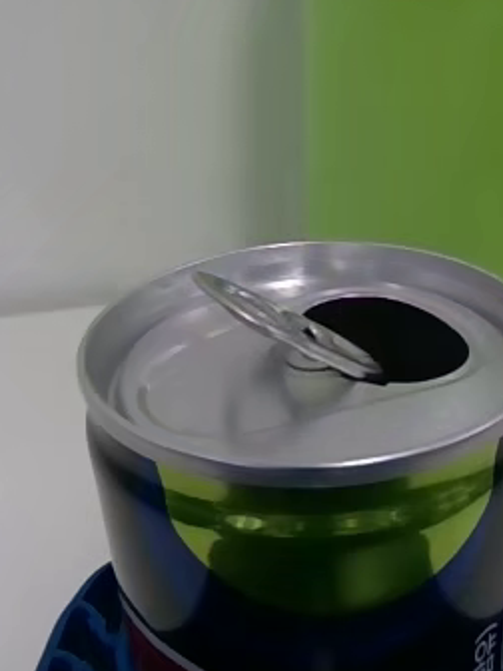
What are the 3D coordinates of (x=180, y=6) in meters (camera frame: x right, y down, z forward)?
(-0.029, -0.135, 0.321)

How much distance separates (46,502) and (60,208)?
0.140 meters

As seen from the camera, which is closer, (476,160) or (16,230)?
(476,160)

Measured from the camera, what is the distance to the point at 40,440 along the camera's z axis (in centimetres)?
31.5

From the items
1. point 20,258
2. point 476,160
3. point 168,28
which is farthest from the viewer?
point 20,258

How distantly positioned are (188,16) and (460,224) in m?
0.166

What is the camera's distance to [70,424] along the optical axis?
32.1 centimetres

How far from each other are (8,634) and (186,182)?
0.668ft

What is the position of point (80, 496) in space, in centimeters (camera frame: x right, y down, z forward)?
(-6.0, 5.7, 28.8)

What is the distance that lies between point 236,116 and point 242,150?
0.053 ft

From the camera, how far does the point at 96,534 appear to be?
273 millimetres

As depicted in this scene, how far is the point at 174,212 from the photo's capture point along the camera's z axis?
14.67 inches

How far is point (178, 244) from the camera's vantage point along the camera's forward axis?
382mm

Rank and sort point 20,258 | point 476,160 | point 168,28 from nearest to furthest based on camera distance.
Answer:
point 476,160, point 168,28, point 20,258

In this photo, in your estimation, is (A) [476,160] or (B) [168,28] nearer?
(A) [476,160]

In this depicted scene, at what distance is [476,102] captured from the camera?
0.201 metres

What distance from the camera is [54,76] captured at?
13.07 inches

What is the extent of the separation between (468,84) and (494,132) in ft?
0.048

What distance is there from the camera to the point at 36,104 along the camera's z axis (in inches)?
13.29

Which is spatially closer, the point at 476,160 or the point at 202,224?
the point at 476,160

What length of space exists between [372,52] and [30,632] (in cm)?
19.6

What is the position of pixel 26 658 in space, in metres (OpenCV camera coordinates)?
(-0.064, 0.093, 0.237)

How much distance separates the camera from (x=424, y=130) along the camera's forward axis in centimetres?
21.4
